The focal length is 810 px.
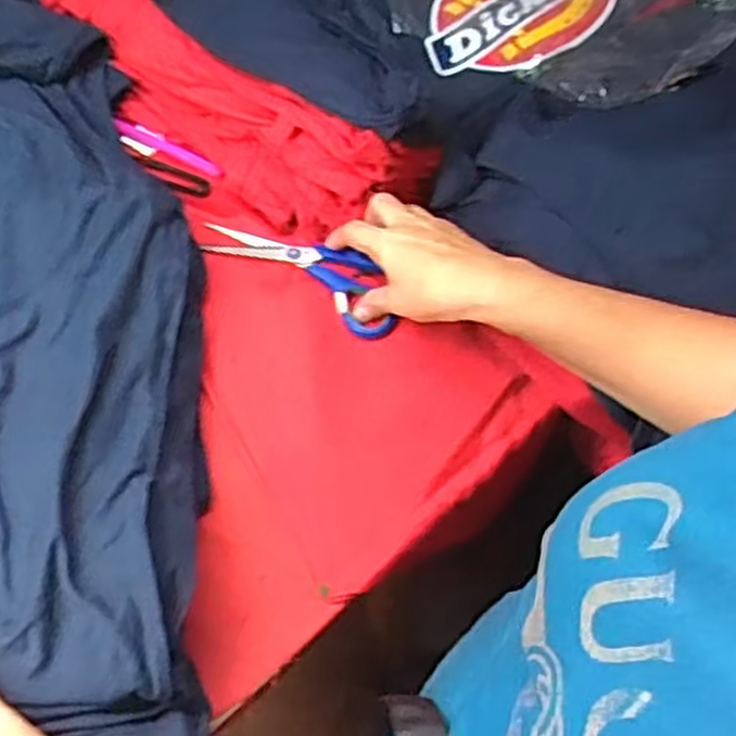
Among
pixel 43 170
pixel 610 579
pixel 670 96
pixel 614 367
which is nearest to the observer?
pixel 610 579

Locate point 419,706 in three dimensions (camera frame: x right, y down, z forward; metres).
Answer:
(0.024, 0.171, 0.419)

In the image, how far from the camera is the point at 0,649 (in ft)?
1.389

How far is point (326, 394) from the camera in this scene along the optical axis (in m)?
0.596

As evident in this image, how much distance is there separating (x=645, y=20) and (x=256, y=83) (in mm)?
367

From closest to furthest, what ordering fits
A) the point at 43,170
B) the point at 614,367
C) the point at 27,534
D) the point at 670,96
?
1. the point at 27,534
2. the point at 614,367
3. the point at 43,170
4. the point at 670,96

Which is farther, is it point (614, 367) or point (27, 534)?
point (614, 367)

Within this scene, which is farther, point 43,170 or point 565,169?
point 565,169

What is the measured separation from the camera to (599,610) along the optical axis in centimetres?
29.7

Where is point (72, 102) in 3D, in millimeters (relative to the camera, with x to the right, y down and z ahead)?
(-248, -222, 652)

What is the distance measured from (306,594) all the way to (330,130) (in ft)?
1.072

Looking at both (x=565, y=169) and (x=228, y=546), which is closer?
(x=228, y=546)

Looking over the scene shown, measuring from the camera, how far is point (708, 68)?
727 mm

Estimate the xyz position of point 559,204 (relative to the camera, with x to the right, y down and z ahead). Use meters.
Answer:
(0.141, -0.122, 0.630)

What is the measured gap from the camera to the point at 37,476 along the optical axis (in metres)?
0.467

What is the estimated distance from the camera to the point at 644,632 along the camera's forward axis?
278mm

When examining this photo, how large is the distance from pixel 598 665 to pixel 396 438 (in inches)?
12.22

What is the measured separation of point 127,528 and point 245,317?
204 millimetres

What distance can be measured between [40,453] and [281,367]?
7.58 inches

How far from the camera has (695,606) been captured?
10.56 inches

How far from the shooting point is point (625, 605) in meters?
0.288

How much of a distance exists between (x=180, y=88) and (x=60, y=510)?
1.311ft

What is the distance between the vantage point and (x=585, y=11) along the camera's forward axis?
2.449 ft
